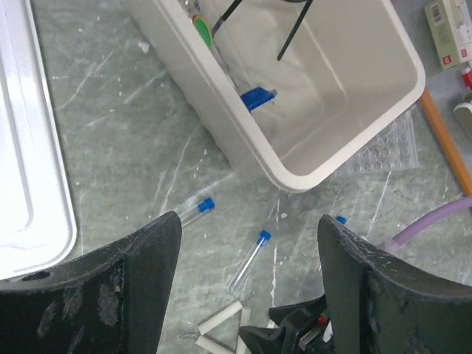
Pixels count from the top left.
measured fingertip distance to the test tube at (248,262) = 25 centimetres
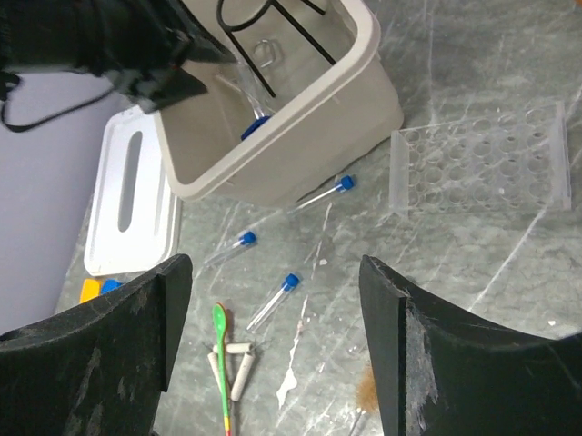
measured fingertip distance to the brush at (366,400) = 26 centimetres
